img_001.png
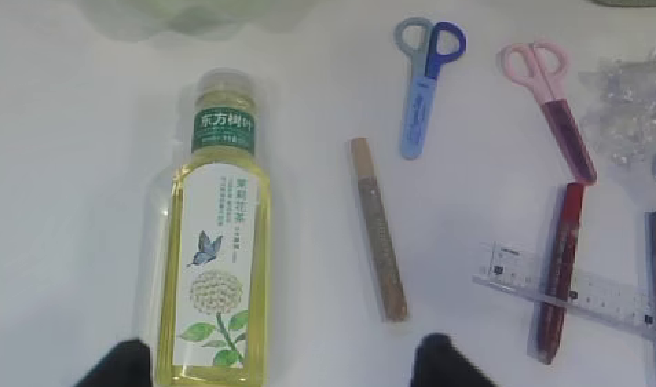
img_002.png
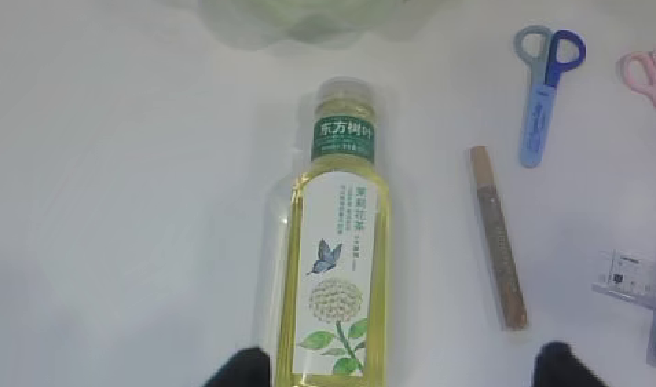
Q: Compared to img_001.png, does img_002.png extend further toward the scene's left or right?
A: Left.
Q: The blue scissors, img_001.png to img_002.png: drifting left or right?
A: Right.
